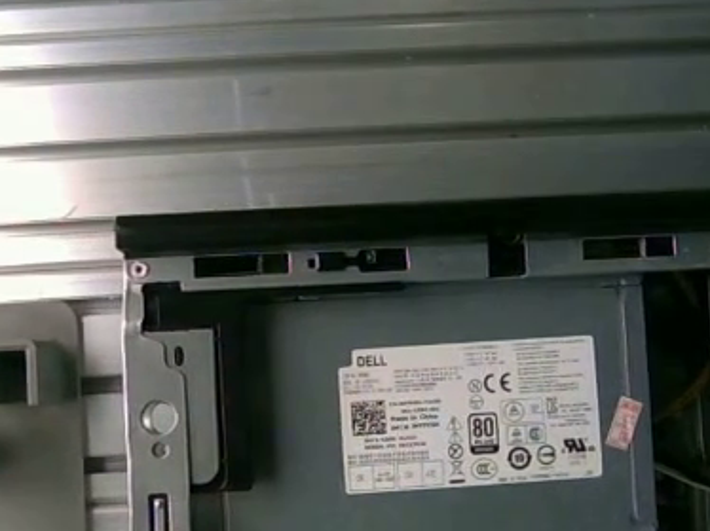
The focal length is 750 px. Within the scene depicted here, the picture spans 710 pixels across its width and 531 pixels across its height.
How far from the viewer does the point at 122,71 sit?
0.377 m

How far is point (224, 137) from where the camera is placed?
38.1cm

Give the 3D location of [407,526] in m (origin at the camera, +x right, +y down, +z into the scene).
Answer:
(0.015, 0.077, 0.218)

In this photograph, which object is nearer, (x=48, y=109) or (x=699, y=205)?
(x=699, y=205)

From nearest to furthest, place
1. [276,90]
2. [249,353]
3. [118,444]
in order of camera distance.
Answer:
[249,353]
[118,444]
[276,90]

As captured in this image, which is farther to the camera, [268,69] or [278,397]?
[268,69]

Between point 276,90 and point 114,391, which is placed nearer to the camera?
point 114,391

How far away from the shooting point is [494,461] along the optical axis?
0.733 feet

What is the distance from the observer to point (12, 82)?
1.210 ft

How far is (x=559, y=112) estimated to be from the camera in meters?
0.406

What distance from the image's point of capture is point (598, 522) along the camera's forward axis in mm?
226

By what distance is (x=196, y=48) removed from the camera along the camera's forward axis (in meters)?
0.384

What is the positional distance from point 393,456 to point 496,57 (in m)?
0.253

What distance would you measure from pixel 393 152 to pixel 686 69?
159 mm

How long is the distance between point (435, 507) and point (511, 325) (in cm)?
5.8

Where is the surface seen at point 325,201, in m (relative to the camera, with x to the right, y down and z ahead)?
(-0.016, -0.032, 0.384)

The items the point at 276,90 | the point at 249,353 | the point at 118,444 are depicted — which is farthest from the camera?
the point at 276,90

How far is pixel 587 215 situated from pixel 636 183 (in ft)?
0.654

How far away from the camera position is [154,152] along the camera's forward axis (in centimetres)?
37.5

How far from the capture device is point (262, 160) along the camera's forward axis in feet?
1.253

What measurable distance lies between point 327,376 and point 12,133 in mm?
241

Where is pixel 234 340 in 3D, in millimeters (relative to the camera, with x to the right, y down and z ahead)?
(-34, 21, 209)

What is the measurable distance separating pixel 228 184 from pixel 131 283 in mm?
178
